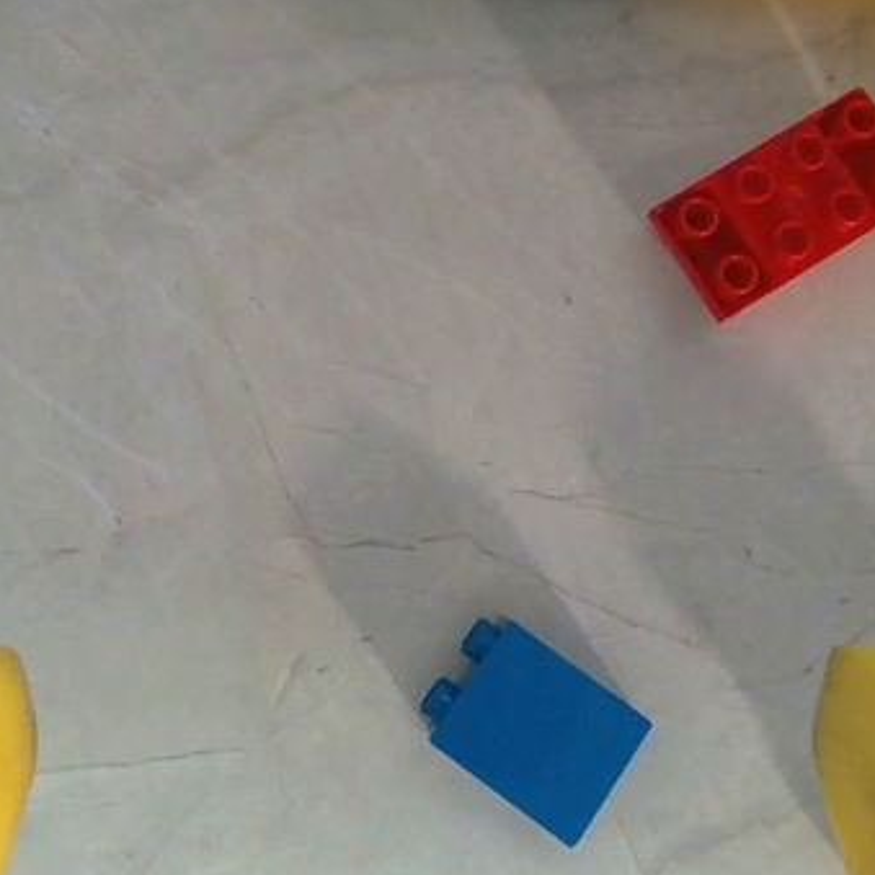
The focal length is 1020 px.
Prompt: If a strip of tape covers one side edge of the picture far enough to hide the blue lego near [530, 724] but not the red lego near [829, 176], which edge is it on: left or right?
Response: left

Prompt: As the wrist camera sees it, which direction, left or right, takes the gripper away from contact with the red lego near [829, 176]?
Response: left

